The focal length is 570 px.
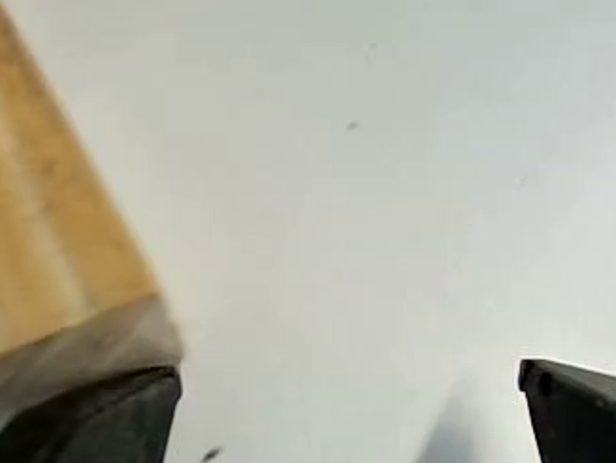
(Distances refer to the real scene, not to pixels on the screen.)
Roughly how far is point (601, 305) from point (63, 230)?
0.11 meters

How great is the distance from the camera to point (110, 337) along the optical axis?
8.7cm

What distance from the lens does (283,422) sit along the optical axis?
0.11 m

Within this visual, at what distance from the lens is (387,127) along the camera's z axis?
15.0 centimetres

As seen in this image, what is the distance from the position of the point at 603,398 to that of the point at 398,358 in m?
0.05

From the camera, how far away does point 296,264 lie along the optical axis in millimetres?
125

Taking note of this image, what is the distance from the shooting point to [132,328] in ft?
0.29

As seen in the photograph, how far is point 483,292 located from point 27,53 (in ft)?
0.33

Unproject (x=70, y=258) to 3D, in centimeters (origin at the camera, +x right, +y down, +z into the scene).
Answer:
(-3.4, 0.4, 8.6)

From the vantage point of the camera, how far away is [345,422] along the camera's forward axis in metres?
0.11

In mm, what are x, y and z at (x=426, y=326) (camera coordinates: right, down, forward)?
(26, 21, 120)

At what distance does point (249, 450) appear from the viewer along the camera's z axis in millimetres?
102

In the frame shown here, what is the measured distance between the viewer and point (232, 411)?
106 millimetres

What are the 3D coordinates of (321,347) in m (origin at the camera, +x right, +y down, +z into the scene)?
(0.003, 0.024, 0.115)

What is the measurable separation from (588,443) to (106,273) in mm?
72

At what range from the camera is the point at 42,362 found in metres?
0.08
